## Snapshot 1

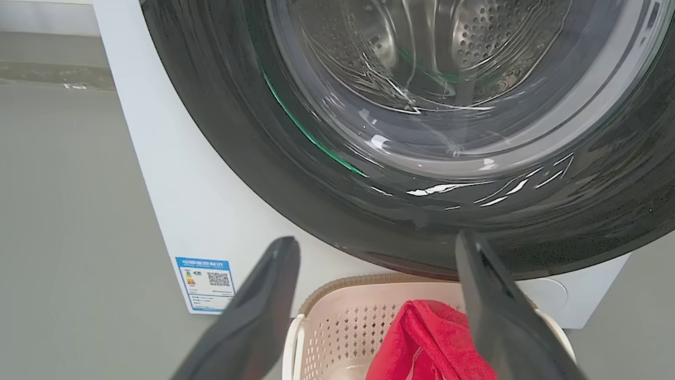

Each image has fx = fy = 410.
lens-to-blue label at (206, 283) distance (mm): 537
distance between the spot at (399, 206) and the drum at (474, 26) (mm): 176
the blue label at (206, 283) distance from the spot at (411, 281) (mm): 257
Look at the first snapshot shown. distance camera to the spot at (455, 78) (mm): 366
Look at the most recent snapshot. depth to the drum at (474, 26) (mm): 334
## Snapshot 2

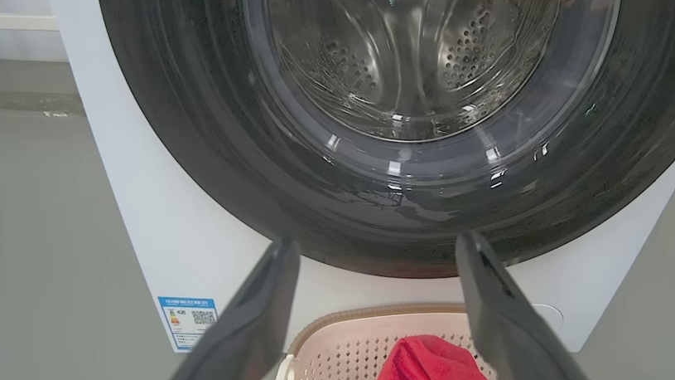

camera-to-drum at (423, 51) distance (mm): 334
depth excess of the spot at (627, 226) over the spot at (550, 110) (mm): 68
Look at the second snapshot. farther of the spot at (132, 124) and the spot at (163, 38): spot at (132, 124)
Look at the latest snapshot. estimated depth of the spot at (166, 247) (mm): 443
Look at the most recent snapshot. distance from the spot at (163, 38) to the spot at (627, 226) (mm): 469
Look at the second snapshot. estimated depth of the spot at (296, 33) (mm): 327
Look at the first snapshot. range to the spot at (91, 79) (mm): 987
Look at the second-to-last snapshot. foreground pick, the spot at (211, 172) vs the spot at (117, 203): spot at (211, 172)
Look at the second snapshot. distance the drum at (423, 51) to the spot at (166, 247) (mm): 324
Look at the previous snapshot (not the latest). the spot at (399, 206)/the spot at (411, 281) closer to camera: spot at (399, 206)
